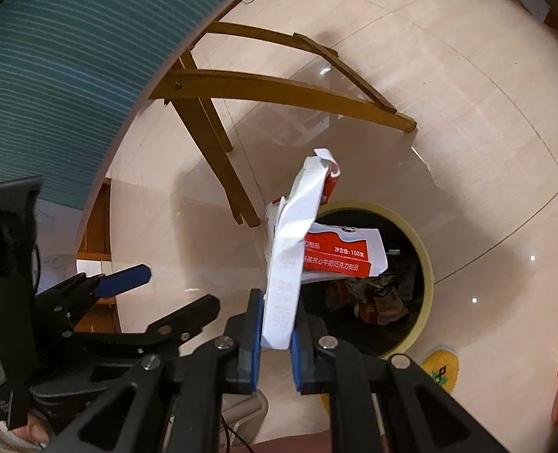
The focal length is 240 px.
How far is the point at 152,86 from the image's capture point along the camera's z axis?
11.0 cm

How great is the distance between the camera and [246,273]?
71.9 cm

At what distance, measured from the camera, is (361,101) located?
35.5 centimetres

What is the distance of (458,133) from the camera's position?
1.344 ft

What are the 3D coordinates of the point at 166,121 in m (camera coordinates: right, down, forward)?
(-0.694, -0.664, 1.267)

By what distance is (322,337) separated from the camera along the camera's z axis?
79 mm

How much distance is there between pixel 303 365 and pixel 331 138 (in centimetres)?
62.2

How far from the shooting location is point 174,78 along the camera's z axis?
0.201 metres

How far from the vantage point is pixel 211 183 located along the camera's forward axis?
2.885ft

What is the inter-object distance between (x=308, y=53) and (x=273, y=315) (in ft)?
2.966

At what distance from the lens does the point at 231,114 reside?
868 mm

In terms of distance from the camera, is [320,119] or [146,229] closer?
[320,119]

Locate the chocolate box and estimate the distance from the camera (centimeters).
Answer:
[292,261], 8.6 centimeters

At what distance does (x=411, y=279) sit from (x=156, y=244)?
1.111m

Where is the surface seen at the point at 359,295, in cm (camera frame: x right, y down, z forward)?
(14.8, 12.6, 40.7)

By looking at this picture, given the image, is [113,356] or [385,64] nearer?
[113,356]

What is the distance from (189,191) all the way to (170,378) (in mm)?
986
